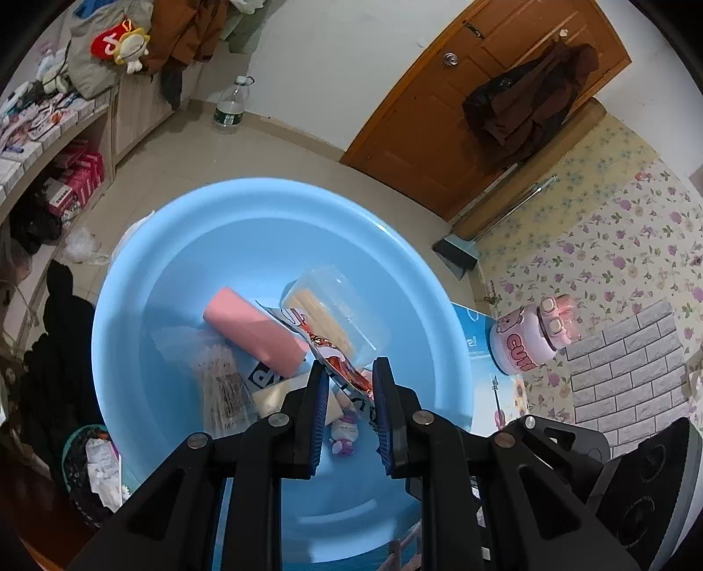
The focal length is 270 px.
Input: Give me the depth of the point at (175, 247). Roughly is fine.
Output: 142 mm
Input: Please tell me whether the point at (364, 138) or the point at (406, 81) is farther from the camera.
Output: the point at (364, 138)
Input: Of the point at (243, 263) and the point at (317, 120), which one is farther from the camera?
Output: the point at (317, 120)
